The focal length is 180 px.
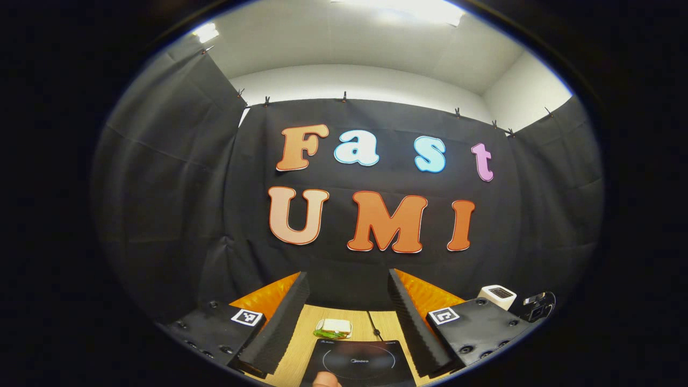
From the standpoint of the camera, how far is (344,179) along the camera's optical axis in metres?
0.680

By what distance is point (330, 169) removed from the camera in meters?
0.688

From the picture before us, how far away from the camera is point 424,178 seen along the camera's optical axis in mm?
652

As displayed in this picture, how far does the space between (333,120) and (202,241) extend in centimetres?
86.6

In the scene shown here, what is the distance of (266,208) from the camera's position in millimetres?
701

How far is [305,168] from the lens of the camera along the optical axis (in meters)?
0.698

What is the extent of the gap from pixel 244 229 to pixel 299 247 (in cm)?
29.3

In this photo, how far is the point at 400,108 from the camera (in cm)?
70.8

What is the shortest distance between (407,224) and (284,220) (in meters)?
0.504

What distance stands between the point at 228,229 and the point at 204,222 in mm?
140

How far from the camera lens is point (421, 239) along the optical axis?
0.629 m

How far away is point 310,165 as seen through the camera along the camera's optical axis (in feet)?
2.281

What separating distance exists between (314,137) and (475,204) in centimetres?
81.6

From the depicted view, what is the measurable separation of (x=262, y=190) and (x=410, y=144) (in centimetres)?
69.6

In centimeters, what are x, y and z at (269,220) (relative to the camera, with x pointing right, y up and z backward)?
(-32.0, -12.4, -69.3)

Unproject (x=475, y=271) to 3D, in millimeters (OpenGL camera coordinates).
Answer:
(663, -432, -584)

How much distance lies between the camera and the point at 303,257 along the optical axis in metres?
0.661

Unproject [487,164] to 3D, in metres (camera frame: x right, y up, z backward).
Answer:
(0.721, 0.172, -0.616)
